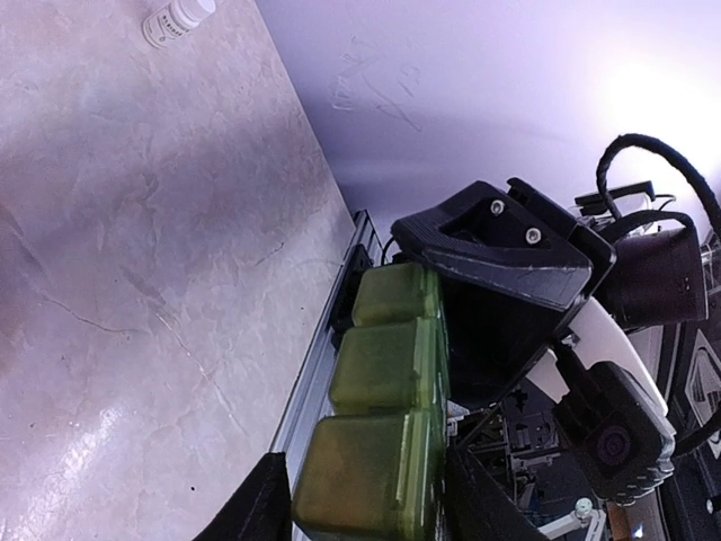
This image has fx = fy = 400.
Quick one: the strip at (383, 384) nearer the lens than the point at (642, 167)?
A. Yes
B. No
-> A
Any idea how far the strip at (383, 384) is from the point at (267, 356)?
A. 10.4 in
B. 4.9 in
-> A
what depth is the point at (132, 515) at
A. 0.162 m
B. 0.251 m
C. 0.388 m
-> A
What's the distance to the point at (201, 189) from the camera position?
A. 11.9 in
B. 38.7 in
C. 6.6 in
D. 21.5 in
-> A
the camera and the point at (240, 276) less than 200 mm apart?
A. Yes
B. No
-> B
